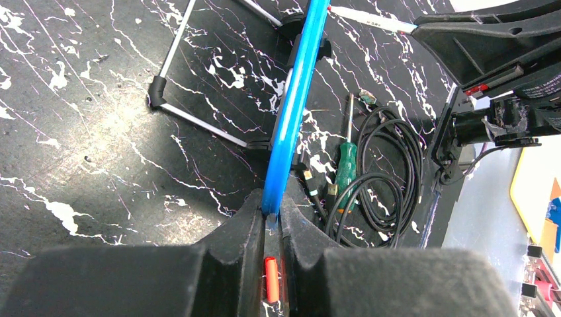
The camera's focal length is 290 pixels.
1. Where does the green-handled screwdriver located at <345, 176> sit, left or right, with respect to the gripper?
right
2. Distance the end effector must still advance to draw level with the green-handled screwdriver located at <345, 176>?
approx. 12.5 cm
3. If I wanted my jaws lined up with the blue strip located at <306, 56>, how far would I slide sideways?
right by 1.2 cm
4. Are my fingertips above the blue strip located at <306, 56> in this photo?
no
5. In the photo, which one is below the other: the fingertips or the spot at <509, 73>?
the fingertips
